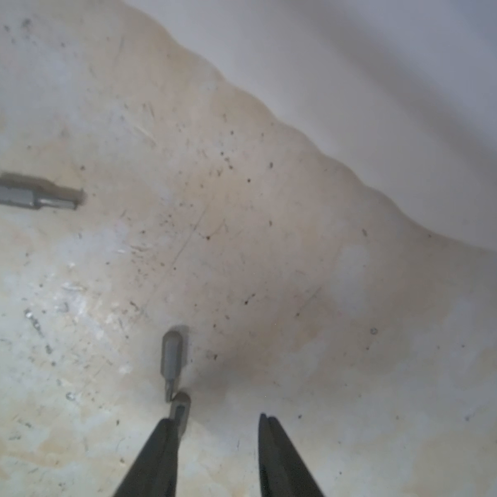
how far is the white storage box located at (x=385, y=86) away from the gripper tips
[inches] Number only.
4.4
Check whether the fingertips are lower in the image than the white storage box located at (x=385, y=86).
yes
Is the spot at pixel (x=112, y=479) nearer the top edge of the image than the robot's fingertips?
no
